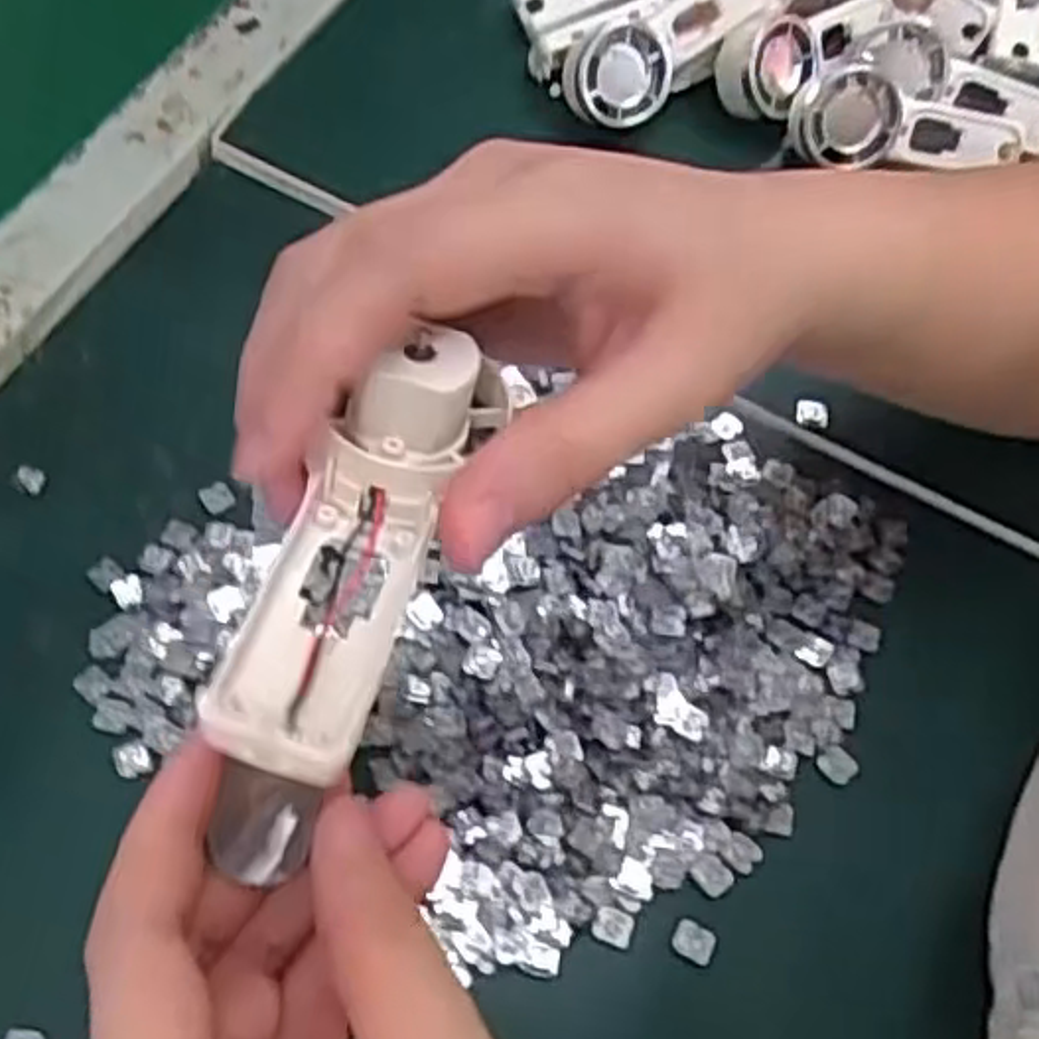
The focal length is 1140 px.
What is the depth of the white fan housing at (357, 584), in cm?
19.7
